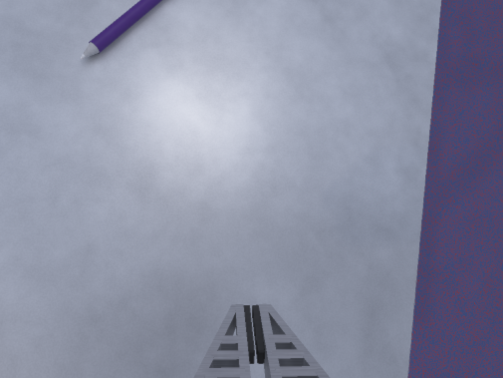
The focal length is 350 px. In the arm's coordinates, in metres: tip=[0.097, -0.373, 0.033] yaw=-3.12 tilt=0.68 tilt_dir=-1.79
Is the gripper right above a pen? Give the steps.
Pen: at (135, 13)
Spot straight below the gripper: (217, 295)
Offset right in the picture ≈ -0.059 m
Offset up in the picture ≈ 0.187 m
Picture right, in the arm's axes = (cos(yaw), sin(yaw)) = (cos(-3.12), sin(-3.12)) = (-1.000, -0.022)
Picture up, in the arm's axes = (-sin(yaw), cos(yaw)) = (0.022, -1.000)
Move = offset right × picture right + offset up × picture up = -0.059 × (-1.000, -0.022) + 0.187 × (0.022, -1.000) = (0.063, -0.186) m
Goal = tip + move = (0.097, -0.373) + (0.063, -0.186) = (0.160, -0.559) m
Distance to move = √(0.063² + (-0.186)²) = 0.196 m
Lined up (within 0.02 m)? 0.196 ≥ 0.02, so no
